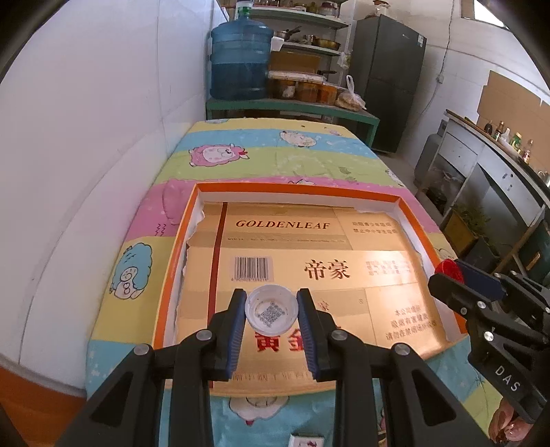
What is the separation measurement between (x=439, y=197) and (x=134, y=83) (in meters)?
1.681

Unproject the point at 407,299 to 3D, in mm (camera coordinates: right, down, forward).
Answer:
(151, 66, 196)

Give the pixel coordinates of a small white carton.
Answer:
[306, 440]

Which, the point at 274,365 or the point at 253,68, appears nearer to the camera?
the point at 274,365

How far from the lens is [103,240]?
0.614 ft

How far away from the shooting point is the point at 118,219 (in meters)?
0.221

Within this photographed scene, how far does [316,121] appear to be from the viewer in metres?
1.374

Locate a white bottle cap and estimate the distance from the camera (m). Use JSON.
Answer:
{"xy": [272, 308], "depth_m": 0.115}

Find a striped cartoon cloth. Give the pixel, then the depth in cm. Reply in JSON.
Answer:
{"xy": [275, 151], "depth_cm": 40.5}

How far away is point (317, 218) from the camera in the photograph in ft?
0.884

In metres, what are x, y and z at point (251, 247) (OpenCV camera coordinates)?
(-0.022, 0.007, 0.222)

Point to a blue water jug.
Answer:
(241, 58)

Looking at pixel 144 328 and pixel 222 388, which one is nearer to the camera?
pixel 222 388

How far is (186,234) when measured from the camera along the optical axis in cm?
21.5

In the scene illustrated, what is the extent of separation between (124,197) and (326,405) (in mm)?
330

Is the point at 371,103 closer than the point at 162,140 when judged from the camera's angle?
No

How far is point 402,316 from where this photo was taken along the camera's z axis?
0.597 feet

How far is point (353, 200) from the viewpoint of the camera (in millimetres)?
284

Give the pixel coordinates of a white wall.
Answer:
(86, 138)

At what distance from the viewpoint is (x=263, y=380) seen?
14.0 cm

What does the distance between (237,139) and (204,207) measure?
0.262 meters

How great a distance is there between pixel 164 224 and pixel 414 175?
216.6cm

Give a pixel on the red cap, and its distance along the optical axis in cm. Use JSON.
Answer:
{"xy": [447, 267], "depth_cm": 12.1}
